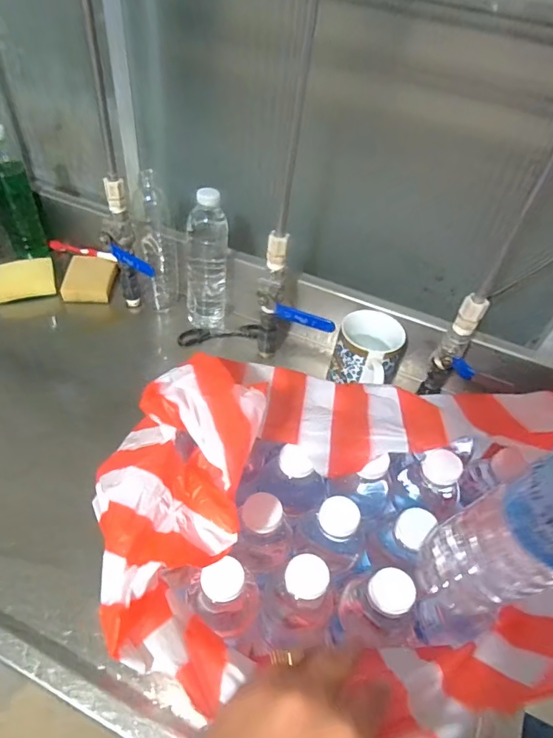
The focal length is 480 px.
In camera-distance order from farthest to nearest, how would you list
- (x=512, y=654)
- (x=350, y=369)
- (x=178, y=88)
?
1. (x=178, y=88)
2. (x=350, y=369)
3. (x=512, y=654)

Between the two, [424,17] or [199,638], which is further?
[424,17]

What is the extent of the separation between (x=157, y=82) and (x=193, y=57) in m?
0.062

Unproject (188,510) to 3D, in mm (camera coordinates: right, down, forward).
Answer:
(-59, 96, 306)

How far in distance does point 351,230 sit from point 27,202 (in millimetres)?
545

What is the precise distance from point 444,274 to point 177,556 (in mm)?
611

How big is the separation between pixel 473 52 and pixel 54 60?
65.3cm

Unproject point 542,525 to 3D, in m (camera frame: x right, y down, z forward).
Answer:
(0.130, 0.078, 0.234)

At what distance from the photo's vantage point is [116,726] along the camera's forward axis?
40.0 centimetres

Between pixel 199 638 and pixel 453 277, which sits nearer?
pixel 199 638

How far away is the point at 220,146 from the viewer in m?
0.815

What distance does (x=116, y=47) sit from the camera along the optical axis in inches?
29.37

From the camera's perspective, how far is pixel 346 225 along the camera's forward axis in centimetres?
79.3

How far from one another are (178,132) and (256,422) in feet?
2.082

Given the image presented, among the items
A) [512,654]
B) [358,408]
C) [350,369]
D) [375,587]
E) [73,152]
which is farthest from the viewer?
[73,152]

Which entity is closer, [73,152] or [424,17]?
[424,17]

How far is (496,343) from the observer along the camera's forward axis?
2.264 feet

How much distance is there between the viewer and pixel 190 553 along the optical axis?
280 millimetres

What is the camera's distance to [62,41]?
2.756ft

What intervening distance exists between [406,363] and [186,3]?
593 mm

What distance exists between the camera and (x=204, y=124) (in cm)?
80.3

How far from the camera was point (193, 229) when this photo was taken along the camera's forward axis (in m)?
0.697

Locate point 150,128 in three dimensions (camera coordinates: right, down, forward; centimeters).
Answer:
(-19.9, -36.3, 80.0)
